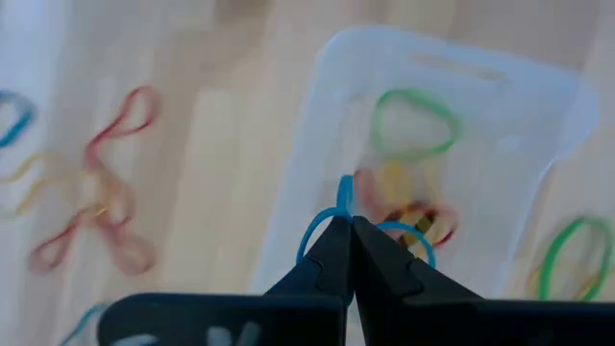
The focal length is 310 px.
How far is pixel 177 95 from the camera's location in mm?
266

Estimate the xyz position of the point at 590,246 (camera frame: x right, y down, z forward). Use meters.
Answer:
(0.199, 0.050, 0.218)

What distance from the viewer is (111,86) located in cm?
27.6

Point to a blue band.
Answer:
(346, 195)

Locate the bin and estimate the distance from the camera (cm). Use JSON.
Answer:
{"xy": [538, 91], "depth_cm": 22.0}

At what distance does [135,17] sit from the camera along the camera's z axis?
0.886 ft

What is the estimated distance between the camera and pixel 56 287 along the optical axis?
29.3 centimetres

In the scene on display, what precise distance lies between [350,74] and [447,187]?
0.114 metres

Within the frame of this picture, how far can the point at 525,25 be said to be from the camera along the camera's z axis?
22.1cm

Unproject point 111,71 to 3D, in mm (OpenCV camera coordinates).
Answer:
(-177, -94, 276)

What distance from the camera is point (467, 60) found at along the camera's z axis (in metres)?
0.228

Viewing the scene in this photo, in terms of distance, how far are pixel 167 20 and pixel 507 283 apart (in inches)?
13.57

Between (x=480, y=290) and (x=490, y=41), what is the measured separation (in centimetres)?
18.4

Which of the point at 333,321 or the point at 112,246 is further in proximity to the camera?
the point at 112,246

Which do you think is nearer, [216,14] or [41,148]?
[216,14]

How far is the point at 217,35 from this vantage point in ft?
0.848

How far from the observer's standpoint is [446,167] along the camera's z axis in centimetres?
23.1

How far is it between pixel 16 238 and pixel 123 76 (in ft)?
0.630

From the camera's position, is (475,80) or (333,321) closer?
(333,321)
